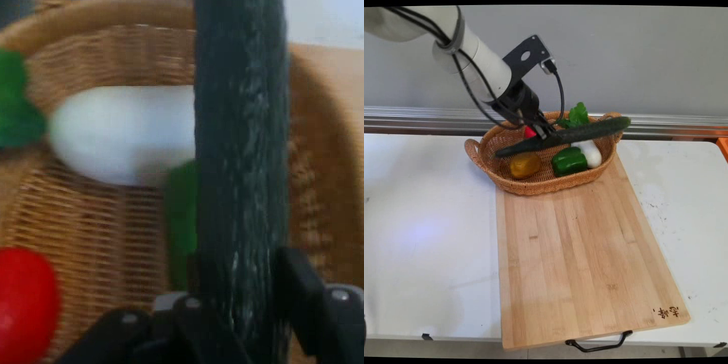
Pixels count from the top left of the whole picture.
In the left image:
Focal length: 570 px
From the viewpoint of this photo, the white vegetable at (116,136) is 12 in away.
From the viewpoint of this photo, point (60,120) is 13 in away.
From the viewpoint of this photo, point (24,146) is 14 in away.
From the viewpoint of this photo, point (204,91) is 7 in away.
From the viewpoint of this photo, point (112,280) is 13 in away.
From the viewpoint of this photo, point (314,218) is 13 in away.
